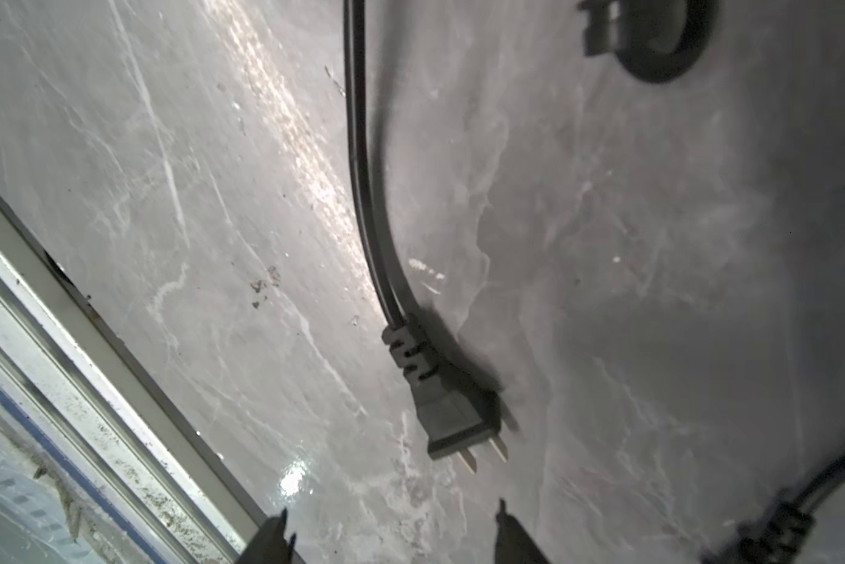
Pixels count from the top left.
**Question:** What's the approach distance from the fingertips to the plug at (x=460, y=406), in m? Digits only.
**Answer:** 0.040

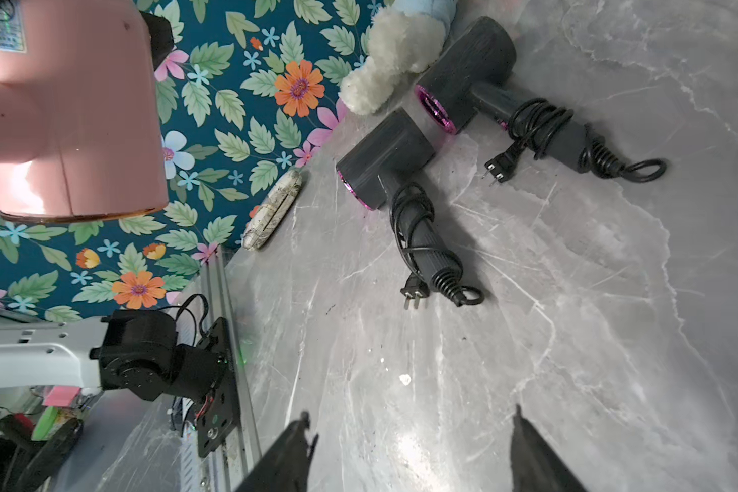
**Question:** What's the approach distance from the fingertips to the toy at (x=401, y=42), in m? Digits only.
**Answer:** 0.426

